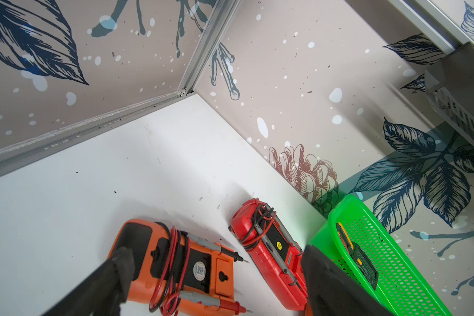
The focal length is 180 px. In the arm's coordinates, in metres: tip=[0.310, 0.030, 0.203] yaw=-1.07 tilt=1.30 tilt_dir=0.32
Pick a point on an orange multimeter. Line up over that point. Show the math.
Orange multimeter: at (181, 262)
Going straight down, the gripper lands at: (141, 296)
Gap right in the image: about 0.039 m
Gap up in the image: about 0.036 m
Image right, in the arm's axes = (cos(yaw), sin(yaw)) = (cos(-1.07), sin(-1.07)) = (0.480, -0.877)
Image up, in the arm's axes = (-sin(yaw), cos(yaw)) = (0.877, 0.480)
Move = gap right * image right + gap up * image up = 0.039 * (0.480, -0.877) + 0.036 * (0.877, 0.480) = (0.050, -0.017) m
New position = tip + move = (0.310, 0.030) + (0.050, -0.017) = (0.360, 0.013) m
Distance to move = sqrt(0.050^2 + (-0.017)^2) = 0.053 m
Lined up already (within 0.02 m)? 0.053 >= 0.02, so no
